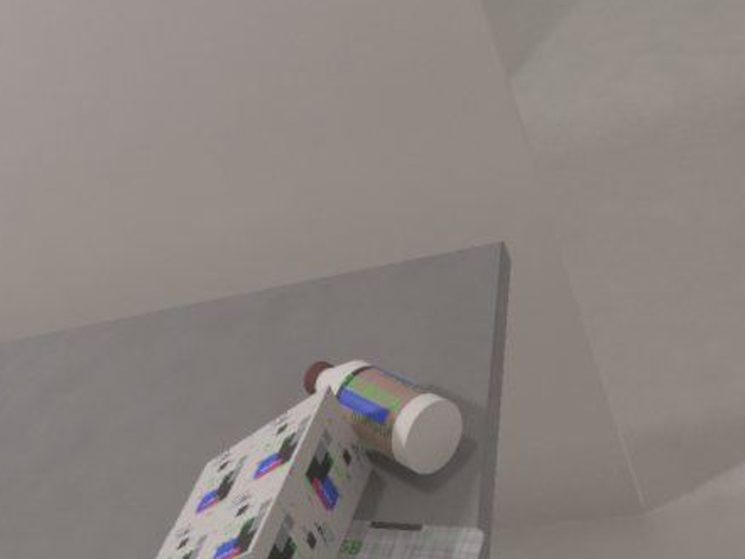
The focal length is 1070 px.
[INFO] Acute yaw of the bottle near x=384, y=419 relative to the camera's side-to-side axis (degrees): 47
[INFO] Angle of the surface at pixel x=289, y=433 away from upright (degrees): 60
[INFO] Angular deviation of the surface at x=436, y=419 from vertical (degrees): 0
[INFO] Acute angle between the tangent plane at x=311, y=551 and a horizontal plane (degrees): 90
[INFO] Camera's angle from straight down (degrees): 56
